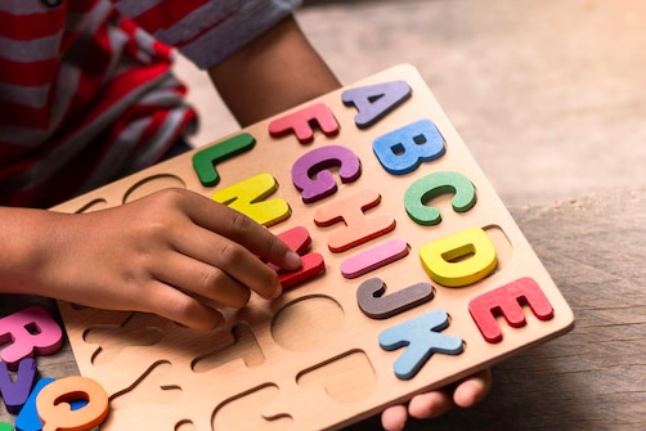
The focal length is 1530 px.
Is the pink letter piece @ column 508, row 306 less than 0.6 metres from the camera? no
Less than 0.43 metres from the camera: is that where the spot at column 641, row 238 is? no
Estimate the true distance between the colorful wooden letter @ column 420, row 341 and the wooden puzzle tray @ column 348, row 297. That's roughly 0.056 metres.
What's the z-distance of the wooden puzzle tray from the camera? 0.844 metres.
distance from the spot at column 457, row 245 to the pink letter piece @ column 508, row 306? approx 0.052 metres
